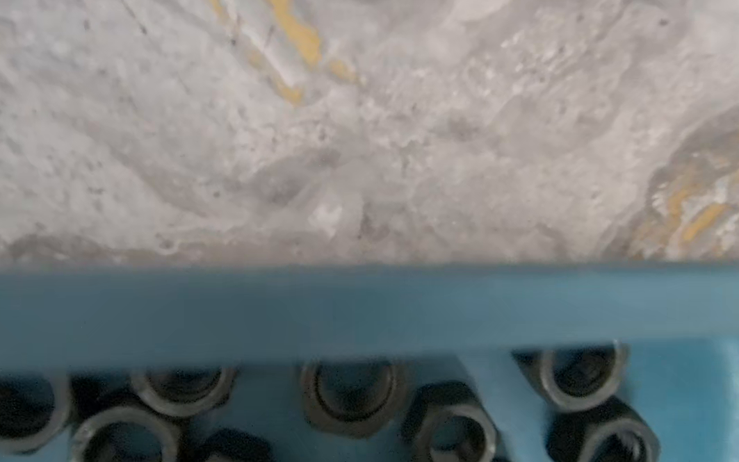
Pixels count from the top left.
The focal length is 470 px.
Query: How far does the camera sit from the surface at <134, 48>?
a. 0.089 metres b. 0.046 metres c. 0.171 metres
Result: a. 0.089 metres
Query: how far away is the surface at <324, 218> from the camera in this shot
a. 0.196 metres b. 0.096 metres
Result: b. 0.096 metres
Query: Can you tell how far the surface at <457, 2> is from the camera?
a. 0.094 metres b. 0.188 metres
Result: a. 0.094 metres
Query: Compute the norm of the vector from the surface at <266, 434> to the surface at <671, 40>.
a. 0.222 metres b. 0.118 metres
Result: b. 0.118 metres
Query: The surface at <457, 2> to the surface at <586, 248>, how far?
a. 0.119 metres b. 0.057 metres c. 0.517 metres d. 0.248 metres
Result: b. 0.057 metres
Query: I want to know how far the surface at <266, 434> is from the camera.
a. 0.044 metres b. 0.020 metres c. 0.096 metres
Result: c. 0.096 metres
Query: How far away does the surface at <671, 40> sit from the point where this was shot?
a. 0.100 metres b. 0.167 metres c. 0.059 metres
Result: a. 0.100 metres
